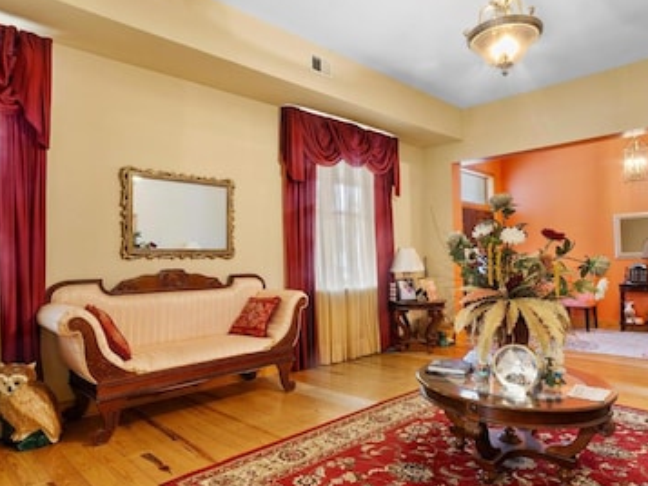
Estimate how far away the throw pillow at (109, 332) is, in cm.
294.7
